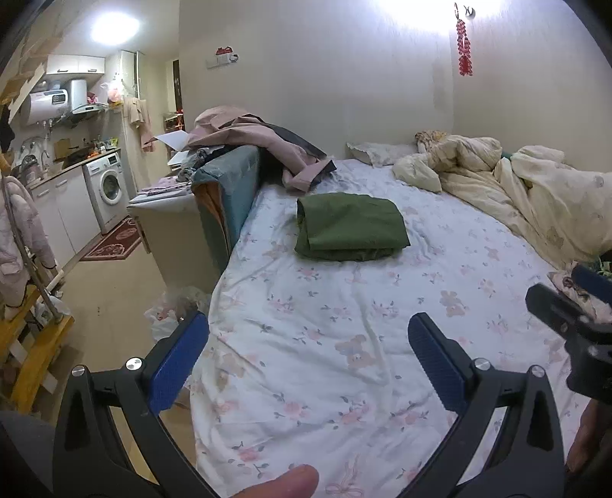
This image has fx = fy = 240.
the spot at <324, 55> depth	48.0 in.
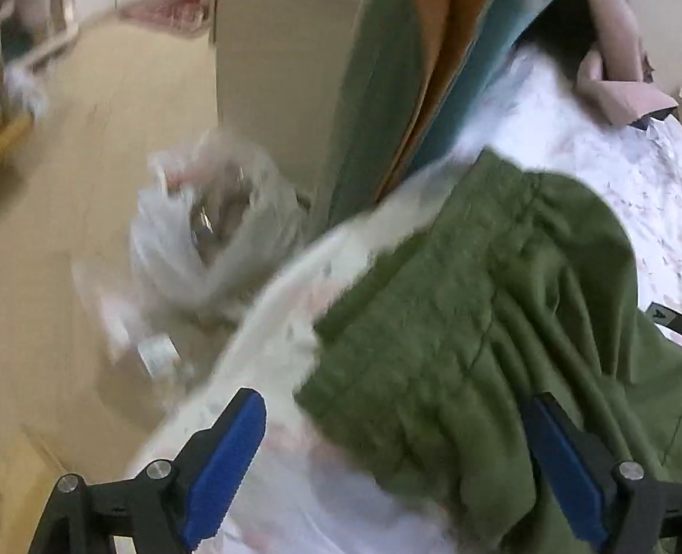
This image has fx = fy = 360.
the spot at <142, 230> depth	20.8 in.
